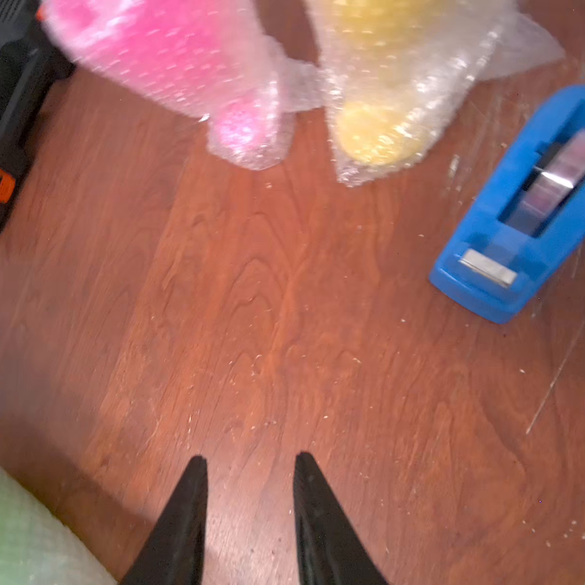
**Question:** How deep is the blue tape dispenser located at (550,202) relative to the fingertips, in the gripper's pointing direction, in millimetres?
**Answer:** about 111mm

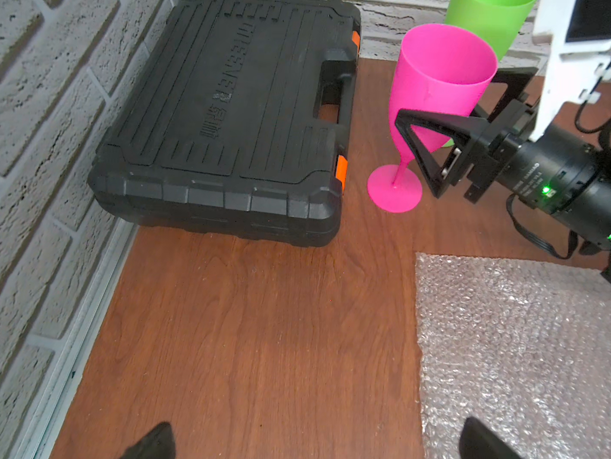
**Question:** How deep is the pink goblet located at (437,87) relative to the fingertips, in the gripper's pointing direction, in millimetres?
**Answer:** about 221mm

